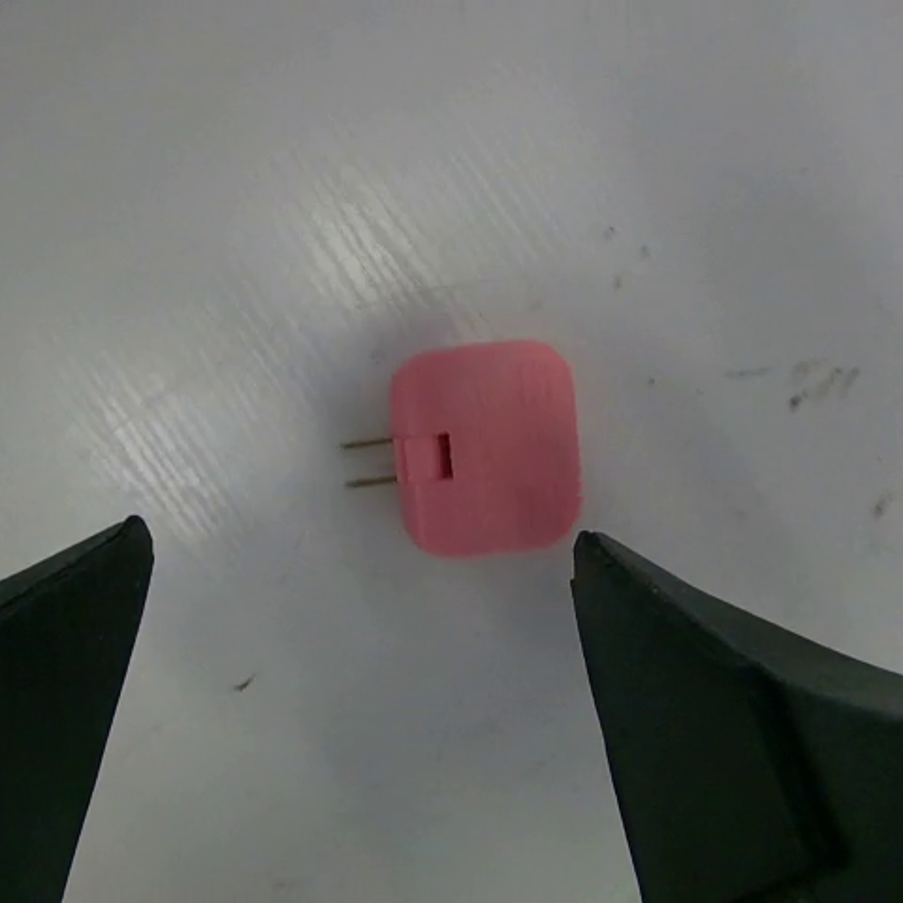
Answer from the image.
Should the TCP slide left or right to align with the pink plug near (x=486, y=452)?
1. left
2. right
2
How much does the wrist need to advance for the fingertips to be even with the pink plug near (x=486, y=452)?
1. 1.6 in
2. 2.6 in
2
